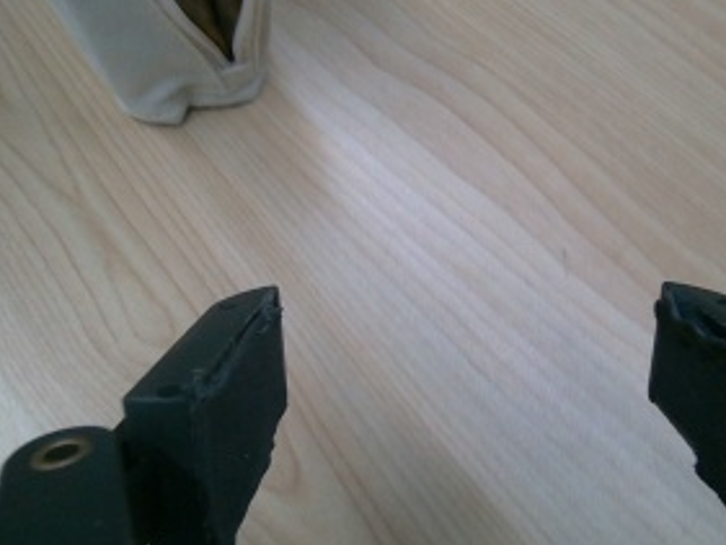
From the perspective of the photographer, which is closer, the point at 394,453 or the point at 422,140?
the point at 394,453

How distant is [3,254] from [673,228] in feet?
0.657

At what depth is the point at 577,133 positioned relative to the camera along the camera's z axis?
19.4 cm

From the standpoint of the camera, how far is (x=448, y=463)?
0.140 m

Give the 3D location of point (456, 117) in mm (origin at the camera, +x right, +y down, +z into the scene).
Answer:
(33, -54, 194)

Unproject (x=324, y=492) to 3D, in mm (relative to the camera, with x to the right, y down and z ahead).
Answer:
(-9, 53, 136)

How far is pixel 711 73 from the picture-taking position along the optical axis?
0.699ft

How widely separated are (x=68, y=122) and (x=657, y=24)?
0.227m

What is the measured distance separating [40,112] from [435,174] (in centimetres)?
12.4

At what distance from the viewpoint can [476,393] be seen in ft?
0.489

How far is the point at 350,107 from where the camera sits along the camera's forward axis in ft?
0.634

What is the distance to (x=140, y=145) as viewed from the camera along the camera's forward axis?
0.181 meters

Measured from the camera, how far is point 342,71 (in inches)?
7.90

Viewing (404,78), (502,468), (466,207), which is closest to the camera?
(502,468)

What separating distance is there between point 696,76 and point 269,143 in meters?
0.169

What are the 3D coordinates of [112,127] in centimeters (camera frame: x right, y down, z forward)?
(-7.7, -4.5, 18.4)

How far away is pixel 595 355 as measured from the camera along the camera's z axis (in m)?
0.155

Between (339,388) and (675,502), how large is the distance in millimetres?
93

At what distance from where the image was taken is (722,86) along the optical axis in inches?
8.29

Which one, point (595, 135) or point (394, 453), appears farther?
point (595, 135)

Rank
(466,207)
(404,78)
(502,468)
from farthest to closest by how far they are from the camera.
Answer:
(404,78) > (466,207) > (502,468)

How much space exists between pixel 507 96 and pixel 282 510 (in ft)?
0.506

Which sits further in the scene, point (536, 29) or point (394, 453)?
point (536, 29)
